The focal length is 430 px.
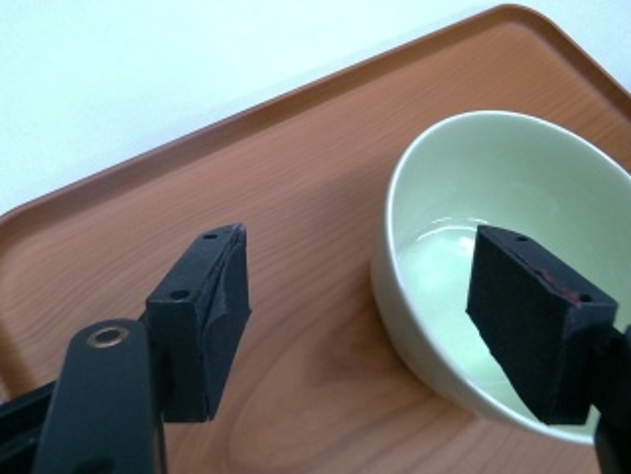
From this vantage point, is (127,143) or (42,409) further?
(127,143)

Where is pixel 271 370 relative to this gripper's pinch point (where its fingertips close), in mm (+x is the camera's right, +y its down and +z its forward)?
(-28, 46, 58)

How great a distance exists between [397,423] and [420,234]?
0.276ft

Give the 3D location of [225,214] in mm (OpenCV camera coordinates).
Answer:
(-41, -10, 195)

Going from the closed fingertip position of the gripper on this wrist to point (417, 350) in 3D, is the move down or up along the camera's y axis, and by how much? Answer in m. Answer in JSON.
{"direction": "down", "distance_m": 0.029}

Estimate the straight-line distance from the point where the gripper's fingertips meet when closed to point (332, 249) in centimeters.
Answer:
8.7

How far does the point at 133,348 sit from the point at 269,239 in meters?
0.130

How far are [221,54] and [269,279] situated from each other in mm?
132

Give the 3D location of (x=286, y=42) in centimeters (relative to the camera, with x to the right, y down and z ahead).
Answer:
(-1.7, -11.5, 25.2)

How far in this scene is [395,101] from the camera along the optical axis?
0.822 ft

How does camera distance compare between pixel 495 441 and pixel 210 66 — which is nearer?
pixel 495 441

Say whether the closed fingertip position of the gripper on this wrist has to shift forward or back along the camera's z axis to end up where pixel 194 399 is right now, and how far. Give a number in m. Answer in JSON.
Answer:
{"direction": "back", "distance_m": 0.037}

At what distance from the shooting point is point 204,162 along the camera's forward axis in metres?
0.203

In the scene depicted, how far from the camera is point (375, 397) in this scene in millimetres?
176

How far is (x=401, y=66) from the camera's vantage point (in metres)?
0.264

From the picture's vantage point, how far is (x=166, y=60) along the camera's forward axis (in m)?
0.224

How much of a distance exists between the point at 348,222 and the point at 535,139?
0.089m

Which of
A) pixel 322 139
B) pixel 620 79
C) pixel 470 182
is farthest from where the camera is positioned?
pixel 620 79

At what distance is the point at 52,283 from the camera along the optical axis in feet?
0.541

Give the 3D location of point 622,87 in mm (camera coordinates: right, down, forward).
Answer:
(211, -102, 290)

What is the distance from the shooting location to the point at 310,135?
0.225 meters

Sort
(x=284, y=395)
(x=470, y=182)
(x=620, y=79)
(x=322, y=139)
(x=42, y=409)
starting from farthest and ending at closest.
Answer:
(x=620, y=79)
(x=322, y=139)
(x=470, y=182)
(x=284, y=395)
(x=42, y=409)

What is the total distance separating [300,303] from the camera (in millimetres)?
186

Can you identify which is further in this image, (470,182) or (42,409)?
(470,182)

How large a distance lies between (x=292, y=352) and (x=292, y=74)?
15.4cm

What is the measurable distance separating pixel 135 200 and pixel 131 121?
4.4 cm

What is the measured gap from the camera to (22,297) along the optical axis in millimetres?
161
